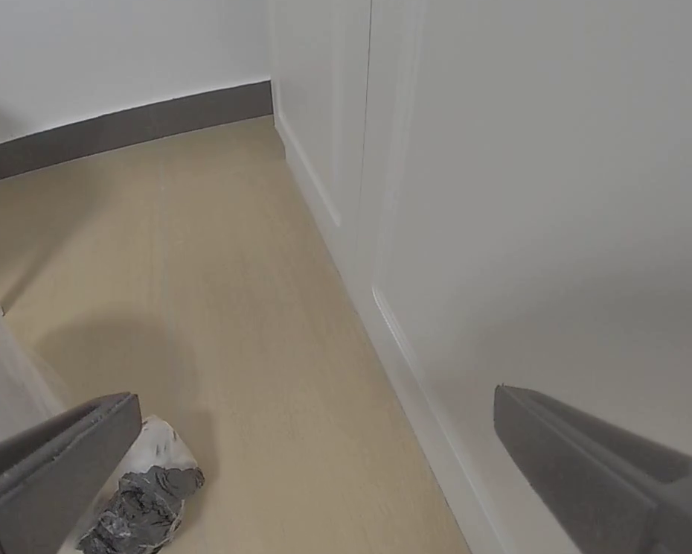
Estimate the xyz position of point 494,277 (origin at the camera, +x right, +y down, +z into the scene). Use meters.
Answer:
(0.080, 0.002, 0.205)

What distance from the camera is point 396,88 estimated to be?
236 mm

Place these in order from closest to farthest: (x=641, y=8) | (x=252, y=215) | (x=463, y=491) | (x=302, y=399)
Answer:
1. (x=641, y=8)
2. (x=463, y=491)
3. (x=302, y=399)
4. (x=252, y=215)

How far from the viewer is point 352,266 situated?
0.46 metres

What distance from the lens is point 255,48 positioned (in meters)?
0.74

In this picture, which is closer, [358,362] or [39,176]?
[358,362]

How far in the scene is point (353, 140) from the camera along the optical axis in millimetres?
337

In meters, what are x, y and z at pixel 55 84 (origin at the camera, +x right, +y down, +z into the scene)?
(-0.617, -0.386, 0.612)

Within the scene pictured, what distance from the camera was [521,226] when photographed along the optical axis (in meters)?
0.17

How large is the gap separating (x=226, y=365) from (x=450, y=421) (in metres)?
0.31

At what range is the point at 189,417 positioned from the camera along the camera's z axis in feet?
1.49

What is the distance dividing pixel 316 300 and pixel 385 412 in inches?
7.47

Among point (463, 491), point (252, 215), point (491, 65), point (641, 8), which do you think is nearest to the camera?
point (641, 8)

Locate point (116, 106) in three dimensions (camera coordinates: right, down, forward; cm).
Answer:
(-51.1, -36.5, 70.9)

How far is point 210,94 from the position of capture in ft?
2.56

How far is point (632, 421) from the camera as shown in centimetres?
13.6

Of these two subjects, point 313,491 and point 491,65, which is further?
point 313,491

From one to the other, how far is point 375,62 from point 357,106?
0.06m

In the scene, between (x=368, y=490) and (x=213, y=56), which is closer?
(x=368, y=490)

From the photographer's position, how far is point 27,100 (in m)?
0.61

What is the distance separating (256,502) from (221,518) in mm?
43

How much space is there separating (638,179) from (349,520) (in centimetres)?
42.7

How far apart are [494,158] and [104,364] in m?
0.54
